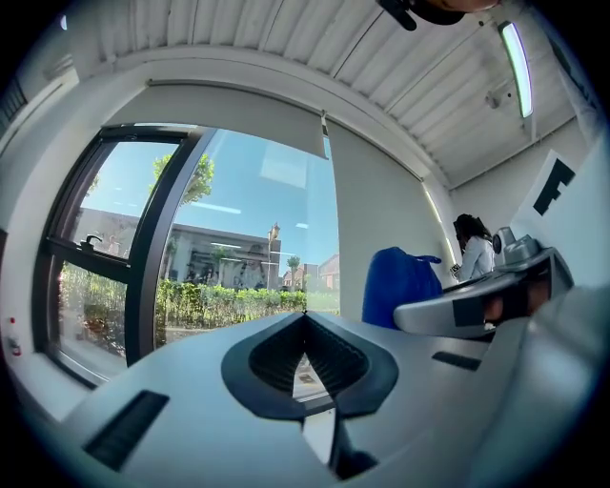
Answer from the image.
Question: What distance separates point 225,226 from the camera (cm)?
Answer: 69.1 centimetres.

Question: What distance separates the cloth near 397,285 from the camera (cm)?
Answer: 11.8 centimetres.

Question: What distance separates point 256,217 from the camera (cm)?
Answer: 77.4 centimetres.

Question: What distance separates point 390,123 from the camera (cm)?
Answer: 115.5 centimetres.

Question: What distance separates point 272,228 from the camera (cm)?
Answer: 79.3 centimetres.

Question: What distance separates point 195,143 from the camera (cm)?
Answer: 61.4 centimetres.

